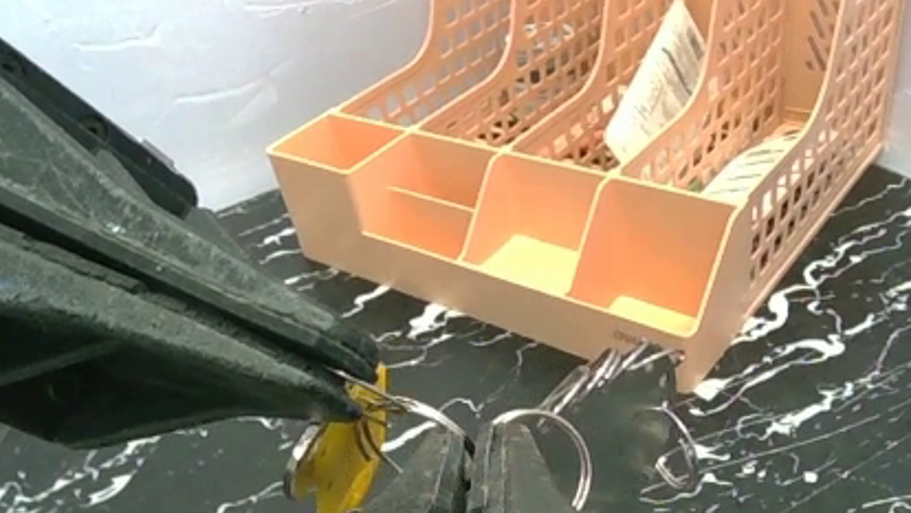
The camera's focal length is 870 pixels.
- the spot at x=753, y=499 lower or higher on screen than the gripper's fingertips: lower
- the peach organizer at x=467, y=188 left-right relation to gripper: left
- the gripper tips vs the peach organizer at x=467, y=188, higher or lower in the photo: lower
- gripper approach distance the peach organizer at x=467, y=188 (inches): 14
